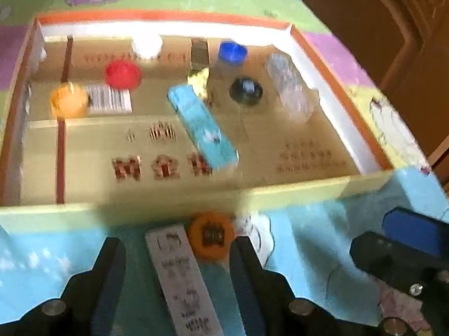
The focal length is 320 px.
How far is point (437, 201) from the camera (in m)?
0.26
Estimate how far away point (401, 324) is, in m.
0.06
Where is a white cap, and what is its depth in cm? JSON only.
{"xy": [146, 47], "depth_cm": 30.4}
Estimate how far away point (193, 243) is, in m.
0.19
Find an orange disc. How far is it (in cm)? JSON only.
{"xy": [211, 234], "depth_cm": 19.4}
